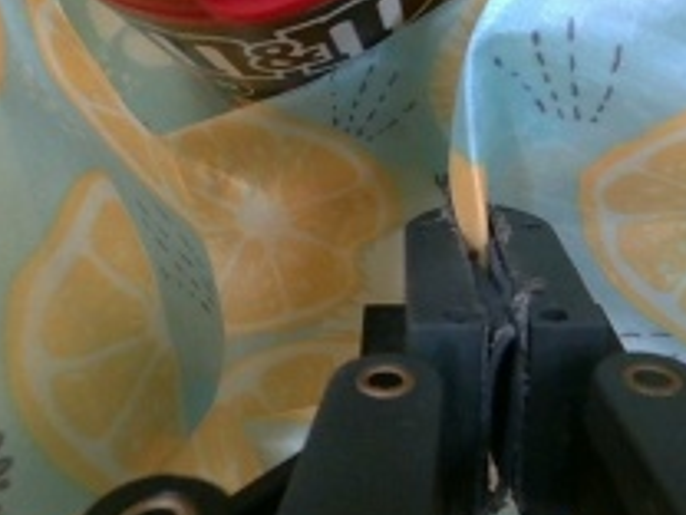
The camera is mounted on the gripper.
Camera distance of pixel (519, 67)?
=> 9.6 cm.
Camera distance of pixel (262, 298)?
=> 15.8 cm.
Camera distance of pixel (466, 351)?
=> 7.8 cm.
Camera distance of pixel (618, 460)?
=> 6.4 cm.
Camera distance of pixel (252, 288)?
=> 15.8 cm.
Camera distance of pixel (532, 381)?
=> 7.8 cm.
